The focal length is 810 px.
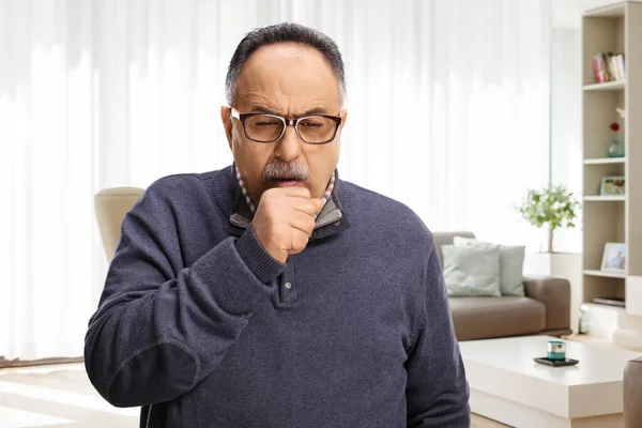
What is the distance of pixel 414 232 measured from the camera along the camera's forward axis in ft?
3.94

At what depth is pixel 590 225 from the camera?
6.59 m

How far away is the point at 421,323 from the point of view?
1.17 metres

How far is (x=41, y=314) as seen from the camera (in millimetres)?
5277

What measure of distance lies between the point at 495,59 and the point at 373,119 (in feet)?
4.39

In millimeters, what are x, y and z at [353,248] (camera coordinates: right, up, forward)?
(46, -49, 1152)

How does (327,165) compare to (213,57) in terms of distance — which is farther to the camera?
(213,57)

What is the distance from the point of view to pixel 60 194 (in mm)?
5328

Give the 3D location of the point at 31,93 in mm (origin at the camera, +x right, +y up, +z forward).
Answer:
(-1867, 776, 5242)

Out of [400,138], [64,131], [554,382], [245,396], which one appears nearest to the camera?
[245,396]

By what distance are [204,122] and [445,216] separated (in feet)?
7.14

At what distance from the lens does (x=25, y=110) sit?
17.2ft

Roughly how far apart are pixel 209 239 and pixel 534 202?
577cm

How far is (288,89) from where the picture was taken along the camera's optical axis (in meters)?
1.06

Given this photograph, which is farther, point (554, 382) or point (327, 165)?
point (554, 382)

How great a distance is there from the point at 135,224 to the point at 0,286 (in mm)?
4474

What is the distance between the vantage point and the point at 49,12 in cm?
531

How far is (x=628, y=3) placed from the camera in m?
6.06

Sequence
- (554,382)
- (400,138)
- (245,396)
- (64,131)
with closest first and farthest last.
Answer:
(245,396), (554,382), (64,131), (400,138)

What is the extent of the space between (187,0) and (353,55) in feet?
4.49

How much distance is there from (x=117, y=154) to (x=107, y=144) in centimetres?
9

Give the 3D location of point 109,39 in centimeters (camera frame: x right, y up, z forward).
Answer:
(-142, 118, 546)

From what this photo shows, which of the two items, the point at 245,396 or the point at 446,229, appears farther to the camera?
the point at 446,229
